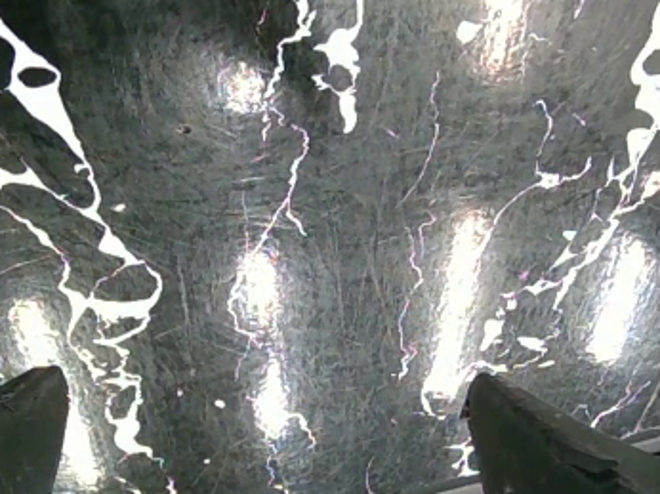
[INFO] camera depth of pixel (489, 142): 201 mm.
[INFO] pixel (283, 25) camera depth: 163 mm.
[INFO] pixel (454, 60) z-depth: 182 mm.
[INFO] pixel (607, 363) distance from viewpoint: 286 mm.
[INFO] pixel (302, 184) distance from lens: 191 mm.
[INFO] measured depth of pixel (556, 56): 191 mm.
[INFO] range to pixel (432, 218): 212 mm.
